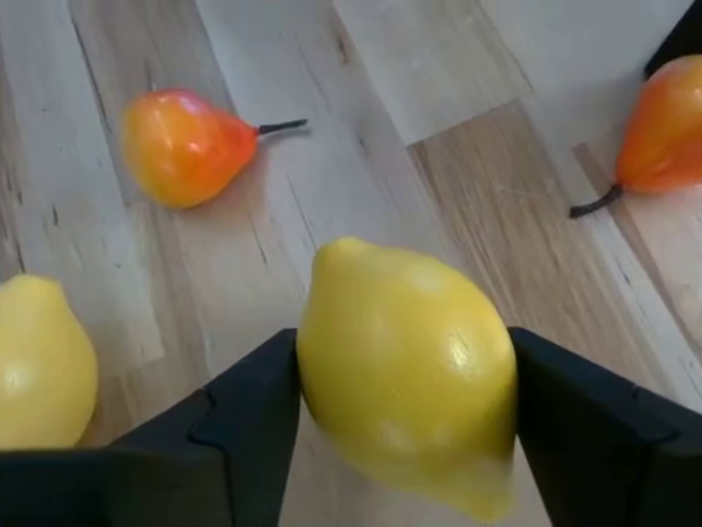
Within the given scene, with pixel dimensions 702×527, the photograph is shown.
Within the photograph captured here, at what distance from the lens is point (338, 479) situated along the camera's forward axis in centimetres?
12.2

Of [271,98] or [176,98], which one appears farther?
[271,98]

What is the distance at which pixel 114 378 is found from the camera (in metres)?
0.137

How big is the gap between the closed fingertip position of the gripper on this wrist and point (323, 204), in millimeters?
55

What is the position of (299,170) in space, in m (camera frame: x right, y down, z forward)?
(-0.016, -0.029, 0.147)

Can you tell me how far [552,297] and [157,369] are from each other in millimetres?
112

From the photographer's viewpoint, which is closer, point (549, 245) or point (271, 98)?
point (549, 245)

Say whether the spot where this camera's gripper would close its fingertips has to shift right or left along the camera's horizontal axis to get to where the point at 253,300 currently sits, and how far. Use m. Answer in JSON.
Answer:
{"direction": "left", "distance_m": 0.042}

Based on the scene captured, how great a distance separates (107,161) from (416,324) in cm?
12.6

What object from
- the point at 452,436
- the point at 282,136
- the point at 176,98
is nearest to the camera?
the point at 452,436

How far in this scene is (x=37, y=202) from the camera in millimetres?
156

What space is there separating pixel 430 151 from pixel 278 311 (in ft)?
0.215

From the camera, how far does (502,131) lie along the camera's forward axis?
0.466 ft

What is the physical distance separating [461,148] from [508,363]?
0.256 ft

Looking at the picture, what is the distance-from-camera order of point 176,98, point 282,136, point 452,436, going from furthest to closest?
point 282,136, point 176,98, point 452,436

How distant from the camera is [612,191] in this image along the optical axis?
13.0 cm

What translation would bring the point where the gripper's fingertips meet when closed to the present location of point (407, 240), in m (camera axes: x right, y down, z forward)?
(0.002, -0.025, 0.028)

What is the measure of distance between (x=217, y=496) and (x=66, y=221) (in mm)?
127

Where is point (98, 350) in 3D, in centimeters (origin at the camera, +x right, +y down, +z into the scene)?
(-7.3, 2.5, 14.0)

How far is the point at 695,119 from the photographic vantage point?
0.109m

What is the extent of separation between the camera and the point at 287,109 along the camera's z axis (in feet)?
0.504

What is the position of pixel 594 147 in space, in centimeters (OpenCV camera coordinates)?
(7.2, -3.4, 13.7)

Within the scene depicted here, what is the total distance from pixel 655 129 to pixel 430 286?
77 mm

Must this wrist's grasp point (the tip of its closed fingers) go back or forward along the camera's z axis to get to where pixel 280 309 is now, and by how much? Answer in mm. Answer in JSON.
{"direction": "forward", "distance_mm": 28}

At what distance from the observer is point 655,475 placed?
57 mm

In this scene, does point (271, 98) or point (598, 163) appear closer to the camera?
point (598, 163)

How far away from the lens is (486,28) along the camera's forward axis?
0.152 metres
